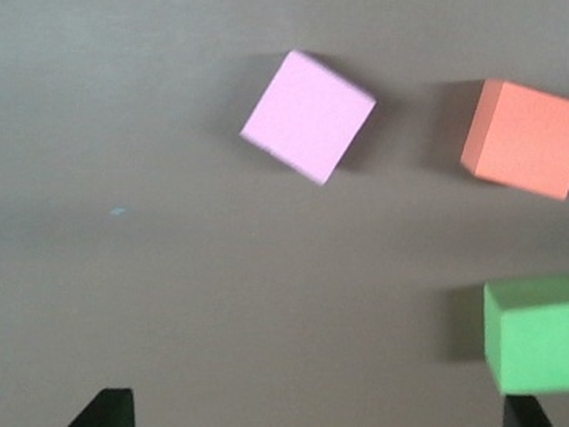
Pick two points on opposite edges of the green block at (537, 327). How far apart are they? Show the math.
Real size ≈ 7.8 cm
Endpoints: (536, 279), (540, 392)
Size in the image = sqrt((540 - 536)^2 + (392 - 279)^2) = 113 px
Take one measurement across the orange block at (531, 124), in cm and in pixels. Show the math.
Real size ≈ 6.0 cm
Endpoints: (513, 186), (541, 91)
Size in the image = sqrt((541 - 513)^2 + (186 - 91)^2) = 99 px
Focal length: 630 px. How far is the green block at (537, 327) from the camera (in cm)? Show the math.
Distance = focal length * real size / size in the image = 630 * 7.8 / 113 = 43.5 cm
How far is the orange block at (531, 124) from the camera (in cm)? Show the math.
Distance = focal length * real size / size in the image = 630 * 6.0 / 99 = 38.2 cm
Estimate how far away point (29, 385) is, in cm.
48.2
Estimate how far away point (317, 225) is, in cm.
45.8
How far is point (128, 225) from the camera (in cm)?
45.8
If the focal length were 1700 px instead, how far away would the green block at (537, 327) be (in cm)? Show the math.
Distance = focal length * real size / size in the image = 1700 * 7.8 / 113 = 117.3 cm
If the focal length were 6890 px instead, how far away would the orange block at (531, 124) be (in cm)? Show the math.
Distance = focal length * real size / size in the image = 6890 * 6.0 / 99 = 417.6 cm
